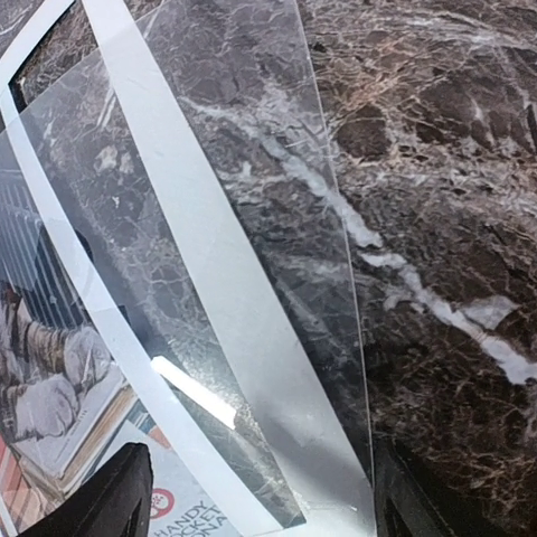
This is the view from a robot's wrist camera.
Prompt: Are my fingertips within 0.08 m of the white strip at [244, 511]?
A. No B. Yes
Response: B

